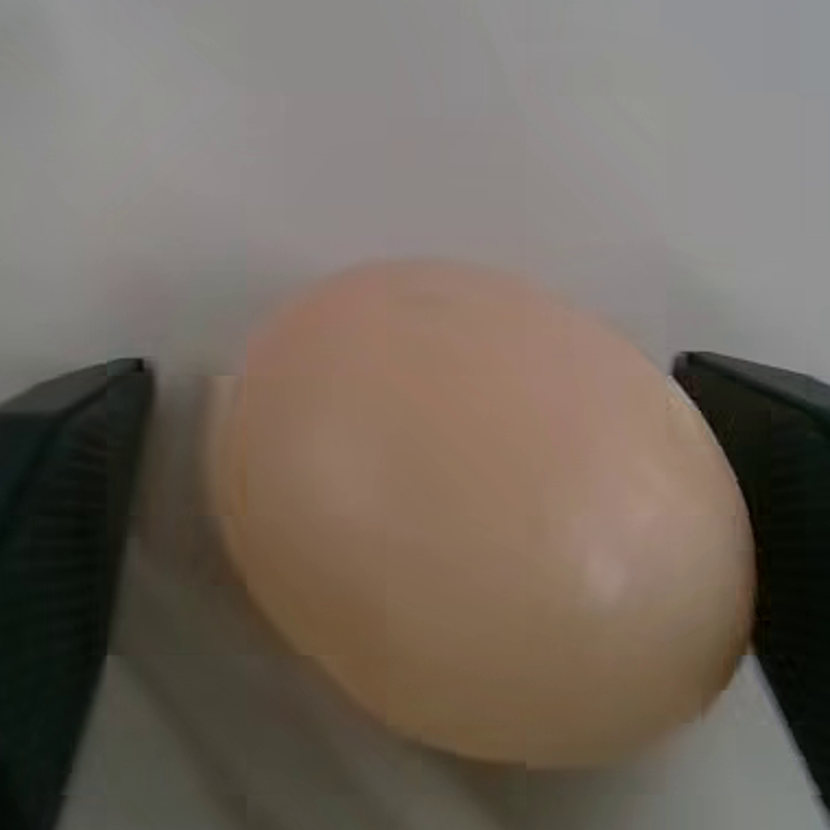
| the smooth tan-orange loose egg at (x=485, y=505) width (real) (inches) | 2.0 |
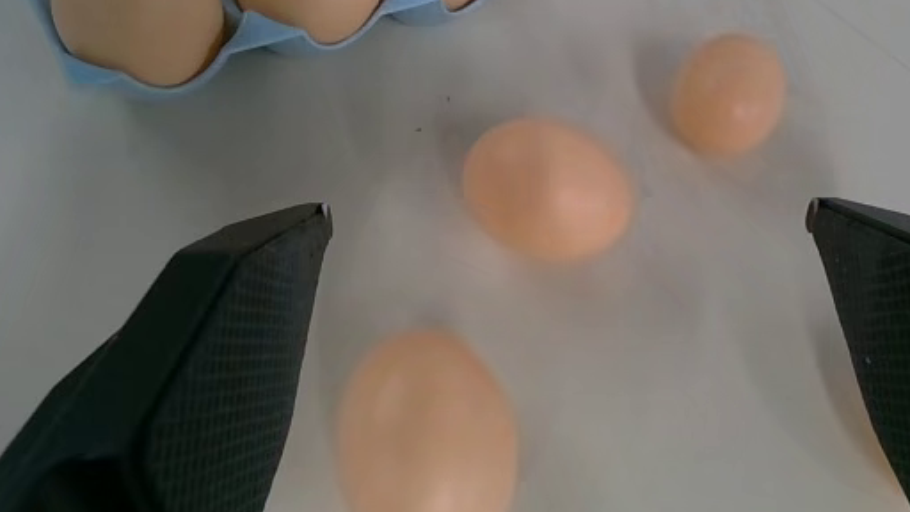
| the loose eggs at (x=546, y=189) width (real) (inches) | 1.8 |
